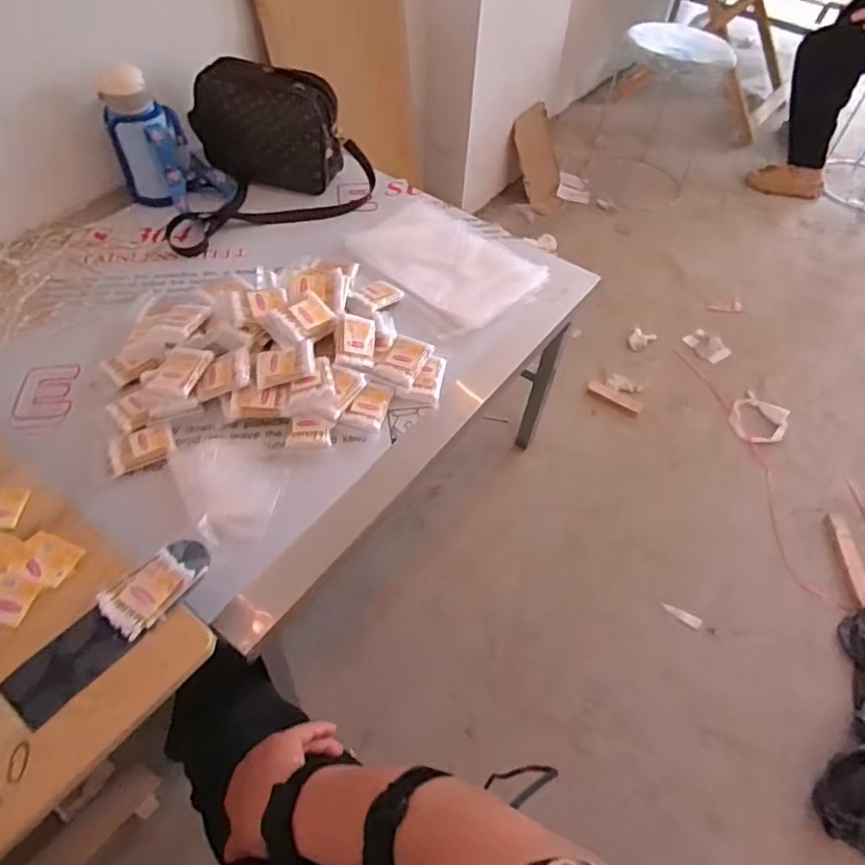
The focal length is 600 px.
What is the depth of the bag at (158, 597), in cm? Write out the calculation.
Edge pixels: (108, 624), (204, 546)
Physical size ≈ 11.7 cm
Size in the image = √((204 - 108)² + (624 - 546)²) = 124 px
Depth = focal length · physical size / size in the image = 600 · 11.7 / 124 = 56.6 cm
